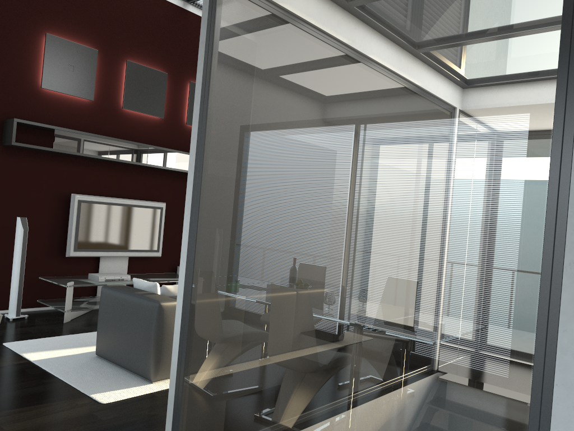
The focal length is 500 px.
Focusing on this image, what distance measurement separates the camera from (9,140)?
569 cm

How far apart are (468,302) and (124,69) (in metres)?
6.48

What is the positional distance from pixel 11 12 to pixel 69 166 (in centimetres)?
189

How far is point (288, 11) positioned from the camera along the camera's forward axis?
224cm

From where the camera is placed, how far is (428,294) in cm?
173

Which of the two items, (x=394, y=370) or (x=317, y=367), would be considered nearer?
(x=394, y=370)

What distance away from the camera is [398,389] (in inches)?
70.1

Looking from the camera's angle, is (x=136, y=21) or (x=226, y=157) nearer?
(x=226, y=157)

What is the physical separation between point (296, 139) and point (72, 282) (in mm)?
4601

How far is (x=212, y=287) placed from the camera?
246 centimetres

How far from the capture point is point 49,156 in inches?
246

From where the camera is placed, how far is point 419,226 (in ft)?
5.79

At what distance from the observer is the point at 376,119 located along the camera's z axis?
75.2 inches

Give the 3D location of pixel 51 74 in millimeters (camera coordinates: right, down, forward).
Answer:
(-2918, -1745, 6154)

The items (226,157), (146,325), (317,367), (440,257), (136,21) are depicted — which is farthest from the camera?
(136,21)

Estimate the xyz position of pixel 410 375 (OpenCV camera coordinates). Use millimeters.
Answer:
(434, 565, 1755)

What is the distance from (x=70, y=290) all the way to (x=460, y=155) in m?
5.25

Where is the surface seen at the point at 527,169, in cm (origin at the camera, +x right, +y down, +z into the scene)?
(75, -14, 154)

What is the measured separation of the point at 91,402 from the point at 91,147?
3753mm

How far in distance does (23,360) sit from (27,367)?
22 cm

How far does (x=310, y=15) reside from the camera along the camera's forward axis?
84.8 inches

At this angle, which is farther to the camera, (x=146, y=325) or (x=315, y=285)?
(x=146, y=325)

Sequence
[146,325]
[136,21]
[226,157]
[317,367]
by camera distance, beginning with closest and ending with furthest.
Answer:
[317,367], [226,157], [146,325], [136,21]
